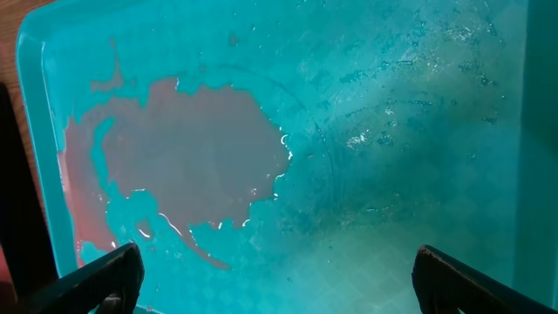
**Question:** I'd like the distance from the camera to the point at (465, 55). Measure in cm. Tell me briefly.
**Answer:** The camera is separated from the point at (465, 55) by 13.7 centimeters.

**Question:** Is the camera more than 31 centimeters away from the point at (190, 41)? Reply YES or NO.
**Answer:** NO

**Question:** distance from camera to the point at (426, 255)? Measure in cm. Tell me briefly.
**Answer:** In camera coordinates, the point at (426, 255) has a depth of 8.7 centimeters.

